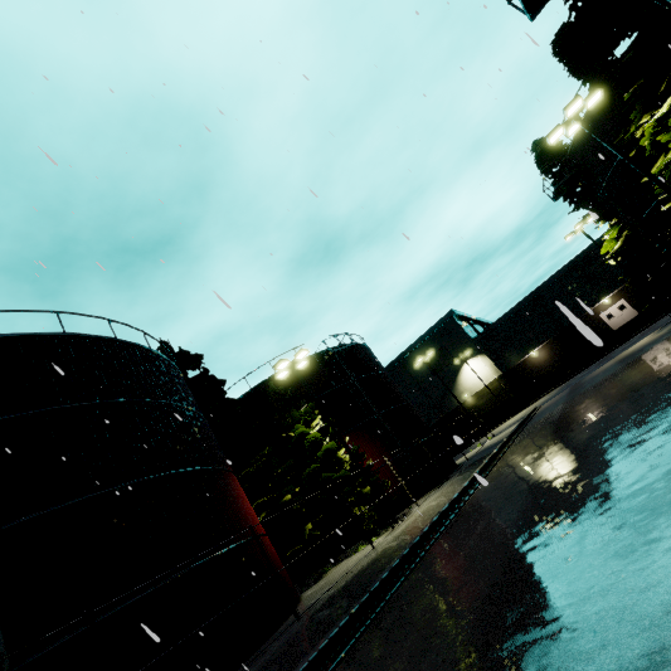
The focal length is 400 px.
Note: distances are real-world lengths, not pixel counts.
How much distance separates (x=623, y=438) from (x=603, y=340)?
4753 centimetres

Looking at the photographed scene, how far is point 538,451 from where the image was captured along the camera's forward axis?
45.8 feet

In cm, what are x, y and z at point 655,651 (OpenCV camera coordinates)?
(215, 213, 268)

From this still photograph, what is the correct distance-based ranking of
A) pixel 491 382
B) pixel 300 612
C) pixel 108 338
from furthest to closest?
pixel 491 382, pixel 108 338, pixel 300 612

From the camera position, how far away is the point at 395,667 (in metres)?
4.86

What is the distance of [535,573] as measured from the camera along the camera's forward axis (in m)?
4.96

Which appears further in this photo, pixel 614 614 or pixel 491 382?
pixel 491 382

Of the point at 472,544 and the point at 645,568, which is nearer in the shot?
the point at 645,568

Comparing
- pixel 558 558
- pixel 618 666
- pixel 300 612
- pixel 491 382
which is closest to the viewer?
pixel 618 666

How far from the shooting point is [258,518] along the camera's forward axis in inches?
768

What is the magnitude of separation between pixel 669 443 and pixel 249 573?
490 inches

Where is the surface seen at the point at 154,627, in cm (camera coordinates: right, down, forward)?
(-472, 761, 985)

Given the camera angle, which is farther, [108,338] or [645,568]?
[108,338]

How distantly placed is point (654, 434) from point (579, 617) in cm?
521

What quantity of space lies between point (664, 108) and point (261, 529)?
23017 mm

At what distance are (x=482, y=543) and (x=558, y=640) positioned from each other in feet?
14.9

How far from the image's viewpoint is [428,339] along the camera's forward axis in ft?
193

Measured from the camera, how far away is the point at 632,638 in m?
2.92

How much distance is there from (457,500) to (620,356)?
25922 mm

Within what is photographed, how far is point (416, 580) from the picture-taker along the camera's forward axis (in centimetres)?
809

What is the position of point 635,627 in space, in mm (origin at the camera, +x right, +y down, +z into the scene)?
(2256, 2212, 3016)

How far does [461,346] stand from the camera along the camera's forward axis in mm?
56344

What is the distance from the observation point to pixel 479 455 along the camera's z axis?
2881 centimetres
